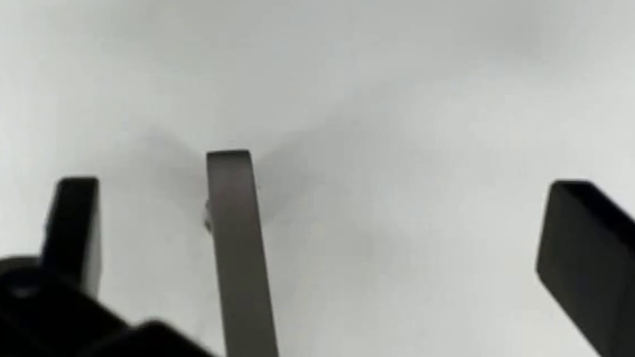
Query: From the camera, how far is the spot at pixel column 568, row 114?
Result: 259 millimeters
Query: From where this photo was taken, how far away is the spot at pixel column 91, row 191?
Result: 143 millimeters
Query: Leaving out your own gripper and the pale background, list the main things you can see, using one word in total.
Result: Bar
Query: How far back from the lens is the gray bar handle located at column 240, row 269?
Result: 223 millimeters
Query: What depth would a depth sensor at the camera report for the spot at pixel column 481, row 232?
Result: 242 millimeters
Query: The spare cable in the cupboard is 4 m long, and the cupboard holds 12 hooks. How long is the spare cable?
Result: 4 m
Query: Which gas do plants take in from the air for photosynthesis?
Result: Carbon dioxide
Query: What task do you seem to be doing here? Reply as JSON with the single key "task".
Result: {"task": "reaching for a grey bar"}
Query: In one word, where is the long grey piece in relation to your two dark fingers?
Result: Between
